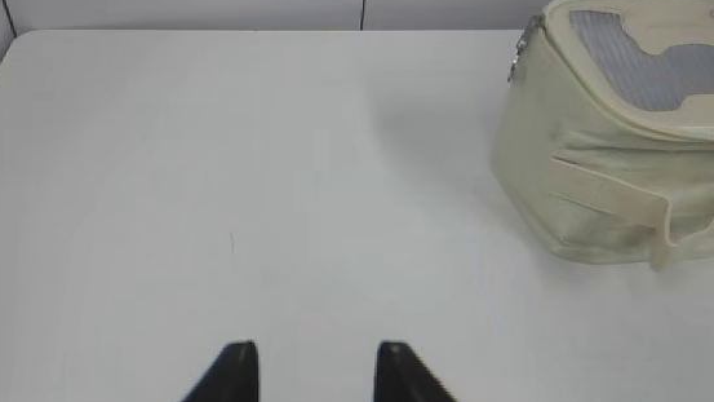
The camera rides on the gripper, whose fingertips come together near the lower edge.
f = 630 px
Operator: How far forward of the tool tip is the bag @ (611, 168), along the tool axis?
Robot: 21.7 cm
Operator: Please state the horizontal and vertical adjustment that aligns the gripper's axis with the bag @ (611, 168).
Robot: 15.5 cm to the right, 2.1 cm down
